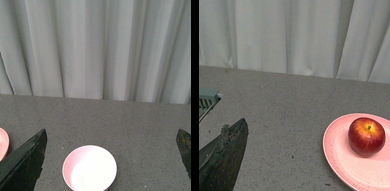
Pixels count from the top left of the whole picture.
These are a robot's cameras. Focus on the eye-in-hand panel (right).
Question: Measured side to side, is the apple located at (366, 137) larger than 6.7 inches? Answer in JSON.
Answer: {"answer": false}

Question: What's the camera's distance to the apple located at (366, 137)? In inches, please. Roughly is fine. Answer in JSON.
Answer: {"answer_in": 15}

